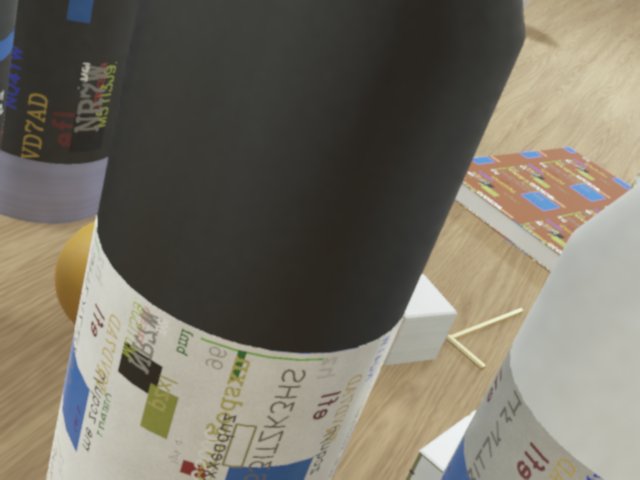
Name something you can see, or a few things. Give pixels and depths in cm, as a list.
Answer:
- hex key [474, 329]: 51.4 cm

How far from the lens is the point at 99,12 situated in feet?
1.374

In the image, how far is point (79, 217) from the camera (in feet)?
1.600

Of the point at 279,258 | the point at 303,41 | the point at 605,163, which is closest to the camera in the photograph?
the point at 303,41

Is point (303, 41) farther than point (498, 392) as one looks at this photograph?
No

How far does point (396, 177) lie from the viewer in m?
0.174

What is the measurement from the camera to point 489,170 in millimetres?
703

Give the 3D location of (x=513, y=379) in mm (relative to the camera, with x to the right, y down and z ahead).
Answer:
(52, 37, 221)

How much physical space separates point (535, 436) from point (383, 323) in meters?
0.049

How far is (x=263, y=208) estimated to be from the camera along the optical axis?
173 mm

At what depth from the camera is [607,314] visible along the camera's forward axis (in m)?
0.190

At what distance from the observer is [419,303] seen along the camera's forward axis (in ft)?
1.497

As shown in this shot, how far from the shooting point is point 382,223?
0.180m

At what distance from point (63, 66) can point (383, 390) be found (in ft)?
0.781

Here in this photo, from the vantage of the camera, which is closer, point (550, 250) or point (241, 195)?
point (241, 195)

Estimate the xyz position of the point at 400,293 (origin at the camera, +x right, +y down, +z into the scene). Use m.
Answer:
(0.020, 0.013, 0.203)

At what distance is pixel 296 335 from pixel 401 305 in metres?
0.032

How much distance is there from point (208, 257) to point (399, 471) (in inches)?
9.70
